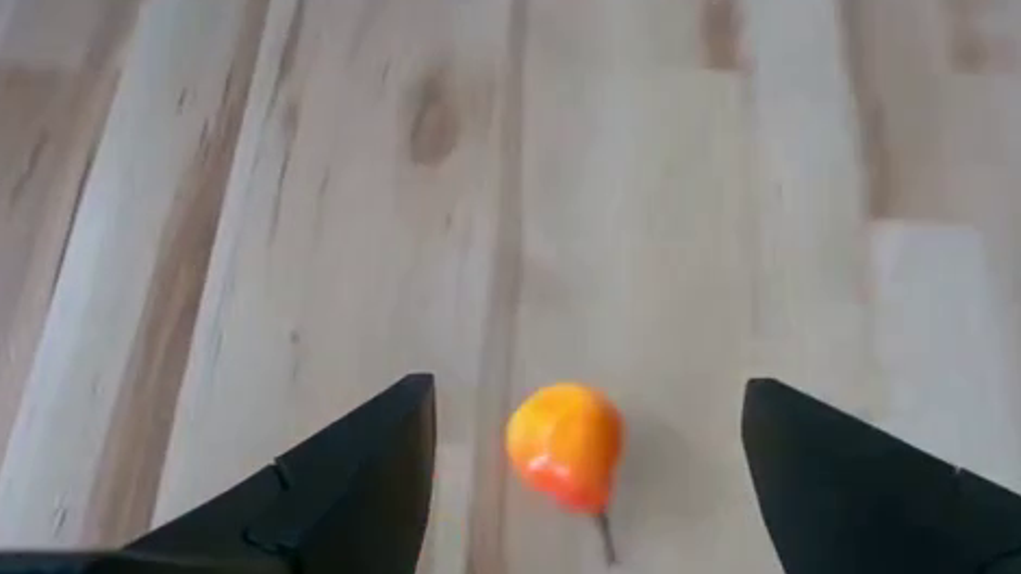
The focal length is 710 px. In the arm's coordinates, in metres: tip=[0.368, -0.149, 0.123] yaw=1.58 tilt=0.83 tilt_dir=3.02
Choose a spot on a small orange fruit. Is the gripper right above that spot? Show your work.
Small orange fruit: at (565, 444)
Going straight down, the gripper lands at: (510, 528)
Error right in the picture: about 0.011 m
Error up in the picture: about 0.018 m
Picture right, in the arm's axes = (cos(yaw), sin(yaw)) = (cos(1.58), sin(1.58)) = (-0.009, 1.000)
Picture up, in the arm's axes = (-sin(yaw), cos(yaw)) = (-1.000, -0.009)
Move = error right * picture right + error up * picture up = 0.011 * (-0.009, 1.000) + 0.018 * (-1.000, -0.009) = (-0.018, 0.011) m
New position = tip + move = (0.368, -0.149) + (-0.018, 0.011) = (0.350, -0.138) m
Distance to move = sqrt((-0.018)^2 + 0.011^2) = 0.021 m
Lined up (within 0.02 m)? 0.021 >= 0.02, so no
